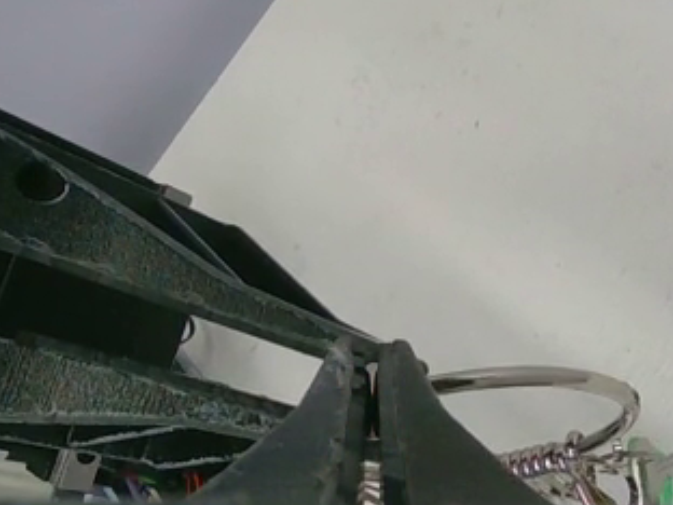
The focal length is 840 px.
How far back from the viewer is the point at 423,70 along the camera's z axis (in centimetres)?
62.2

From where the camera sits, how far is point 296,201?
0.66m

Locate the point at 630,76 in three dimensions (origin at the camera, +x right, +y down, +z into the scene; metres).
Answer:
(0.182, -0.108, 0.508)

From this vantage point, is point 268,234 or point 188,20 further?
point 188,20

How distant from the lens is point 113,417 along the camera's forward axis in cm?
15.6

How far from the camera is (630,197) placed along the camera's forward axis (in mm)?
479

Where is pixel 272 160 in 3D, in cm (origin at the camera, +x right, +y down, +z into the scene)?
(-5.1, -7.5, 69.1)

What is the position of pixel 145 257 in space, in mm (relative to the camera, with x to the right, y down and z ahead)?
(-36, 1, 159)

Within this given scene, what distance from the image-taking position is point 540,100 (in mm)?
546

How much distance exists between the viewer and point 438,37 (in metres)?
0.62

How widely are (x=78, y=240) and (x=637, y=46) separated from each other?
1.458ft

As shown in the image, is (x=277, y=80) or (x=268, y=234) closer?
(x=268, y=234)

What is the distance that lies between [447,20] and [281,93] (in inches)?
6.39

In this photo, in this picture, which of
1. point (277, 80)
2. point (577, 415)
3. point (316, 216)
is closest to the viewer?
point (577, 415)

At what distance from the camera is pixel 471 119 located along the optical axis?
0.58m

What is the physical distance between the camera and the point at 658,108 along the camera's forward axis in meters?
0.49

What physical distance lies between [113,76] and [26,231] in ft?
2.20

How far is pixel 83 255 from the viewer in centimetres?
15.8

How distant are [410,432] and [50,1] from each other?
0.72 meters

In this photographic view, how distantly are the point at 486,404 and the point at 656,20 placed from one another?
260 millimetres

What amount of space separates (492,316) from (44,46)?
1.555ft

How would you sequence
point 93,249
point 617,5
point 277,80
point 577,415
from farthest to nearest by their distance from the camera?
point 277,80 > point 617,5 > point 577,415 > point 93,249
